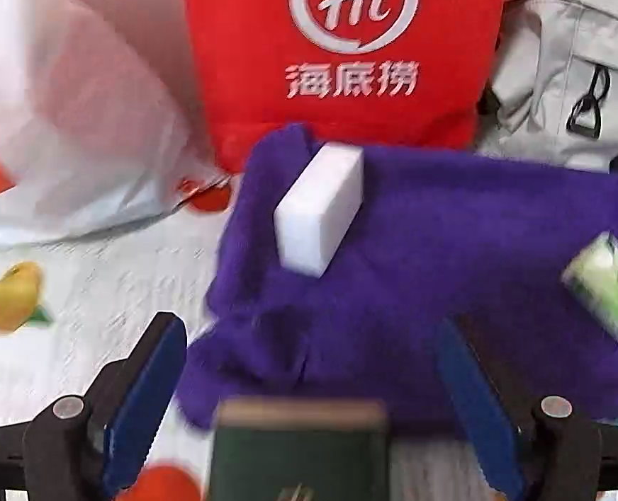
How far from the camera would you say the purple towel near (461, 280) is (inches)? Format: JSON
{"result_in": 11.7}
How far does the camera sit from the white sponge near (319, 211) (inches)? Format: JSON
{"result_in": 10.3}
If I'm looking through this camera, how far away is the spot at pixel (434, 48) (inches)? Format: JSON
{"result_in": 11.0}
